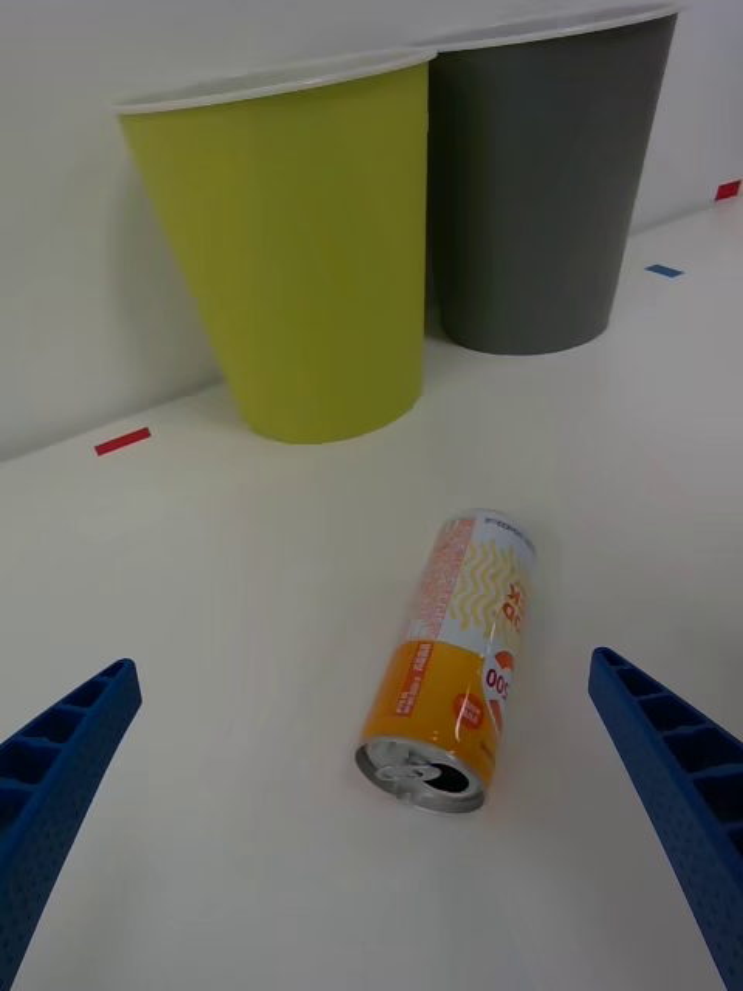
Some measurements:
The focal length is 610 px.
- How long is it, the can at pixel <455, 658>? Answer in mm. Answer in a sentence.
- The longest visible dimension of the can at pixel <455, 658> is 135 millimeters.
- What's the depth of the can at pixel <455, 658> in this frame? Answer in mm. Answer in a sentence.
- The z-distance from the camera to the can at pixel <455, 658> is 242 millimeters.
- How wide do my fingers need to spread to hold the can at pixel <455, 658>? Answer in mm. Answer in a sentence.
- The width of the can at pixel <455, 658> is 46 millimeters.
